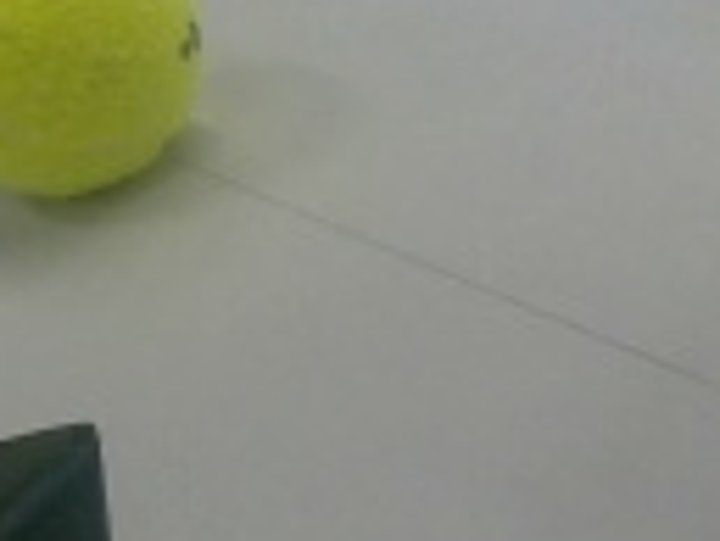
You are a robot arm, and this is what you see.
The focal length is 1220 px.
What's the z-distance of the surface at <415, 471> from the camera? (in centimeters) around 19.9 centimeters
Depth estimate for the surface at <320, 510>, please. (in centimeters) around 19.7 centimeters
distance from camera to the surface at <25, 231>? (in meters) around 0.286 meters
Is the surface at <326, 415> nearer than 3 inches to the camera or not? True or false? false
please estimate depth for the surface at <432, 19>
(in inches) around 13.1 inches
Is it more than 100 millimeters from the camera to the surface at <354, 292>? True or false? true
